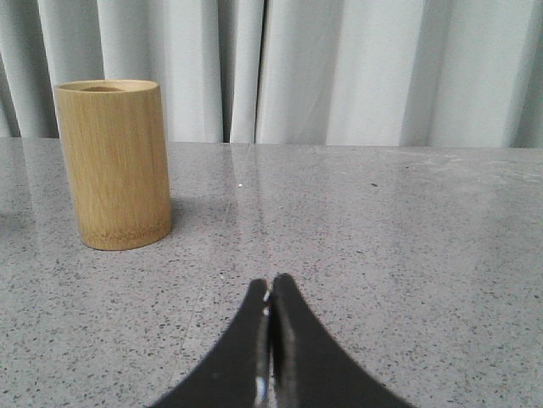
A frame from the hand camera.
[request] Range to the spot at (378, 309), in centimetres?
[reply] 27.7
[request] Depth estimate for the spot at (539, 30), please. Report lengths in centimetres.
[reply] 61.4
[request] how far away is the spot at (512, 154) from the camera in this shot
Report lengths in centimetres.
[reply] 64.0
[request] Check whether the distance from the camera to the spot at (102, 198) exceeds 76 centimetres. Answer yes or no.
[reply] no
